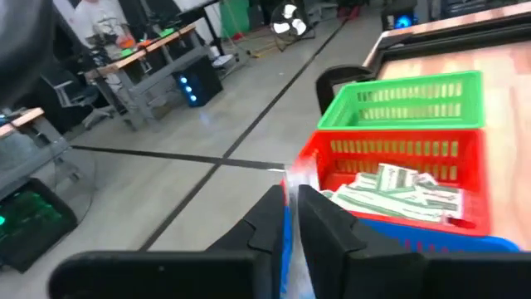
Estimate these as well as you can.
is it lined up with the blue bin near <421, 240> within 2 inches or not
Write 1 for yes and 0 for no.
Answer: 0
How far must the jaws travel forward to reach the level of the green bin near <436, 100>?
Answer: Approximately 8.9 inches.
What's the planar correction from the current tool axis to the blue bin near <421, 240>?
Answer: 3.6 inches right and 2.3 inches down.
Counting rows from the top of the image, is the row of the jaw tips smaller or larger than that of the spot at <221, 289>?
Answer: Smaller.
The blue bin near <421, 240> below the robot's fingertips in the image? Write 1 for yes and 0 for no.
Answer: 1.
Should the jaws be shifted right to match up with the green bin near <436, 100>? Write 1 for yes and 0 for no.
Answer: 1
